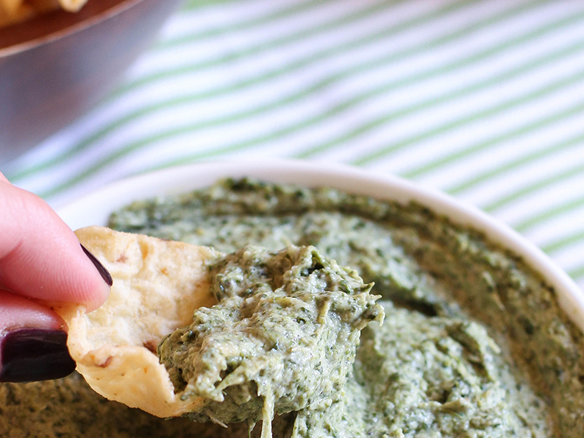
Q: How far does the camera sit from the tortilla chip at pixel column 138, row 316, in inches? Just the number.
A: 13
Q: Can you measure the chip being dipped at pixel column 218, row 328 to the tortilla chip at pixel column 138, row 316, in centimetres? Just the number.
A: 2
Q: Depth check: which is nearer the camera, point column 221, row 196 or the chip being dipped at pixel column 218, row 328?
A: chip being dipped at pixel column 218, row 328
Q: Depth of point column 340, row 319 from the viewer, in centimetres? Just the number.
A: 32
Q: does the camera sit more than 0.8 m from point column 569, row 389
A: No.
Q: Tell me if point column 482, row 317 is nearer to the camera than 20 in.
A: Yes.
